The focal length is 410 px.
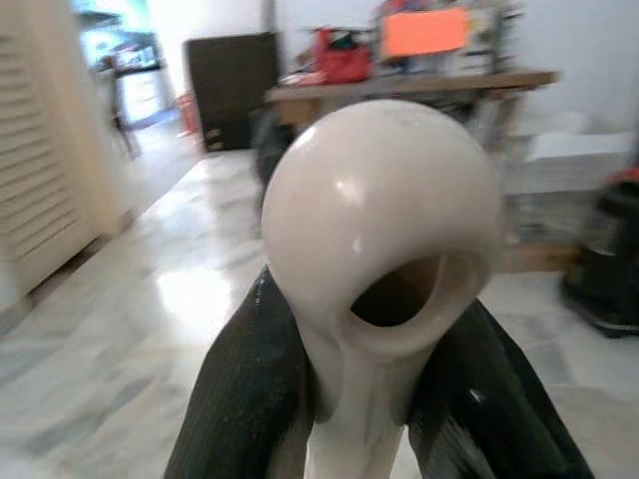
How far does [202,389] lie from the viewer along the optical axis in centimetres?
6.2

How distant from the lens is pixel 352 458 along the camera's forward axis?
8.5 centimetres

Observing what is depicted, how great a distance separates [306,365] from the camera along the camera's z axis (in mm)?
63

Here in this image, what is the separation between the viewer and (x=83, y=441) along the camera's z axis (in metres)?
0.952

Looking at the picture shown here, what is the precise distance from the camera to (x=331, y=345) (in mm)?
56

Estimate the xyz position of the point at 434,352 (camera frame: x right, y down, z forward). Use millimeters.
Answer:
(19, 19, 68)

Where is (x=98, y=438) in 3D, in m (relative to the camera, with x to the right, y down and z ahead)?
(-0.531, 0.476, 0.954)

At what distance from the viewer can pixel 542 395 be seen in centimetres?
6.3

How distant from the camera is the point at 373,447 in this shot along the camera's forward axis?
8.1cm

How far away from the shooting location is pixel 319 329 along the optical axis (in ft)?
0.179

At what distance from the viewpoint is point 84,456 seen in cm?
92.2

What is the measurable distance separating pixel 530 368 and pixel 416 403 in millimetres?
20

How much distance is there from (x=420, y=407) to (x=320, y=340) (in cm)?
2.8

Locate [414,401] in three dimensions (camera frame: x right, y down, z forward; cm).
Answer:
(1.6, 3.0, 7.3)

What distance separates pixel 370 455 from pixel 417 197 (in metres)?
0.060
